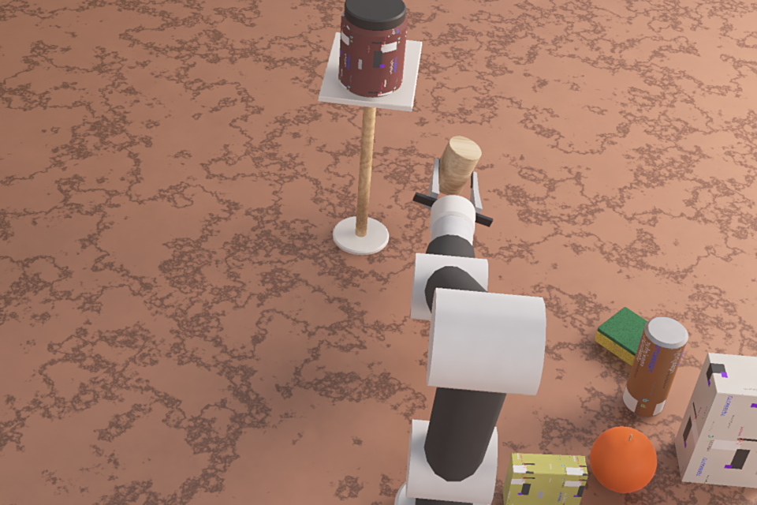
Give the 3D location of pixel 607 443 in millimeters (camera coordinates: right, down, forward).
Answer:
(267, 222, 1295)

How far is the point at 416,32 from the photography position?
2096 millimetres

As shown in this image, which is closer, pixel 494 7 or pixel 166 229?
pixel 166 229

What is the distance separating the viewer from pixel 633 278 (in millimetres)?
1613

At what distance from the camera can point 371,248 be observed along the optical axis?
1.612m

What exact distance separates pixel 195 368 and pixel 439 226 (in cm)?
36.8

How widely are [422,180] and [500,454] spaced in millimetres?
545

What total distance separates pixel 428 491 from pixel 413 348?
1.107ft

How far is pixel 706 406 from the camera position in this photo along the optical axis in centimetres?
126.6

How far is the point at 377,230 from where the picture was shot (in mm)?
1643

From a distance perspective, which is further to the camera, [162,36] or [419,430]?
[162,36]

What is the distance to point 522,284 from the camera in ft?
5.208

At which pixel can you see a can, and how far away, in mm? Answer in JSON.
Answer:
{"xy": [654, 366], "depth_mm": 1350}

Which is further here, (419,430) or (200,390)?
(200,390)

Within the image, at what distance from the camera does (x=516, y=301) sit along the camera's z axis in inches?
36.26

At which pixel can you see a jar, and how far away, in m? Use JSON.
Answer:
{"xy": [372, 46], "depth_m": 1.341}

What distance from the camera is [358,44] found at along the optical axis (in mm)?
1344

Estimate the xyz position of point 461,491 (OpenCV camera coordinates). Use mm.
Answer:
(87, 251, 1163)

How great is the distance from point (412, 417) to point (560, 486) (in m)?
0.216
